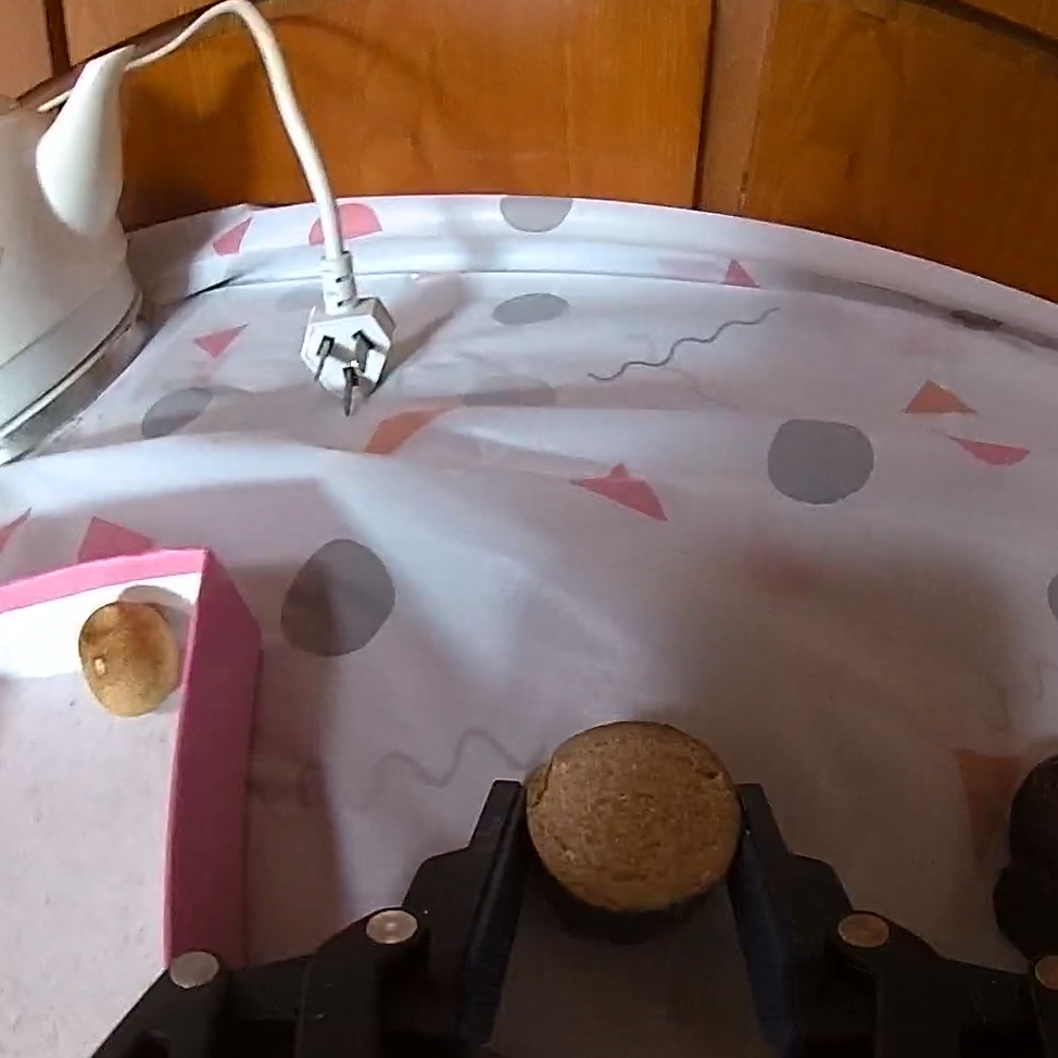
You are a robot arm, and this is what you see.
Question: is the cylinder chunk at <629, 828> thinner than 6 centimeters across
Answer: Yes

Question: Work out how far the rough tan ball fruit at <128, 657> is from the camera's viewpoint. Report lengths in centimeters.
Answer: Close to 11.3 centimeters.

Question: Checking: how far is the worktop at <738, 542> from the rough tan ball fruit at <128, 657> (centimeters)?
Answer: Approximately 14.9 centimeters.

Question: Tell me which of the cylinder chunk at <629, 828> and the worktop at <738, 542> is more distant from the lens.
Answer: the worktop

